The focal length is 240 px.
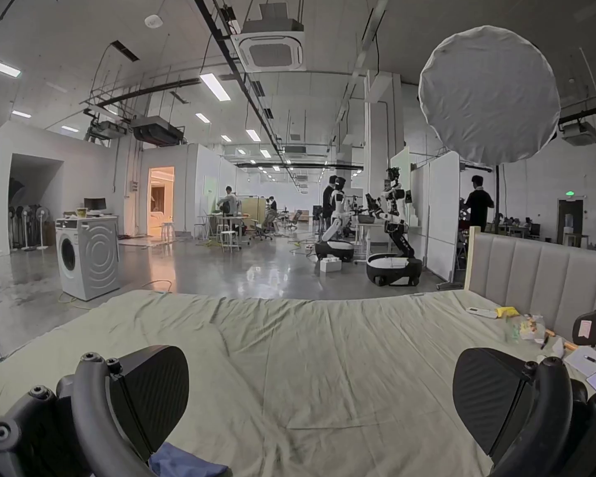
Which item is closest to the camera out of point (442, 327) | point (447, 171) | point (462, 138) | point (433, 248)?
point (442, 327)

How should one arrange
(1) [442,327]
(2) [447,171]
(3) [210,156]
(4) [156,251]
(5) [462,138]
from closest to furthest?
(1) [442,327] → (5) [462,138] → (2) [447,171] → (4) [156,251] → (3) [210,156]

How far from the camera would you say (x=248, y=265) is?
4002mm

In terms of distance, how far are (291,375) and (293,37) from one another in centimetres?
353.3

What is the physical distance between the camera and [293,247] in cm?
567.4

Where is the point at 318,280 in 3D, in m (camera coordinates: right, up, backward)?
(0.277, -0.582, -3.201)

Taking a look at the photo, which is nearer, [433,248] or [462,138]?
[462,138]

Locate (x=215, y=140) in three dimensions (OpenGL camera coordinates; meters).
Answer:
(-2.810, 3.234, -7.252)

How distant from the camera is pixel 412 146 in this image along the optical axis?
5.832 metres

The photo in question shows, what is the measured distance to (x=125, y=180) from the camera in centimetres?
582.8

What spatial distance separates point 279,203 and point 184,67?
16.366 ft

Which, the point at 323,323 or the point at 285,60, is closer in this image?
the point at 323,323

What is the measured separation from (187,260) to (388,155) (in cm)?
538.8

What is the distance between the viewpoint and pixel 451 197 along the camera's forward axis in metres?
2.551

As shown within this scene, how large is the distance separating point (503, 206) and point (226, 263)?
716.1 cm

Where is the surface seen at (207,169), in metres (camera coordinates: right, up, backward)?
(-2.910, 2.165, -6.992)

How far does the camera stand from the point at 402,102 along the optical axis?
18.305 feet

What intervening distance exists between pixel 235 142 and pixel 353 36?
16.423ft

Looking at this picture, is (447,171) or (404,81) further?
(404,81)

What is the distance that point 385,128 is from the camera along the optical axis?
564.0 centimetres

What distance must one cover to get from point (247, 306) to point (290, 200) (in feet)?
21.101

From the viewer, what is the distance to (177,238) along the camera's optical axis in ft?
21.254

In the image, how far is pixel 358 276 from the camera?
10.861 ft
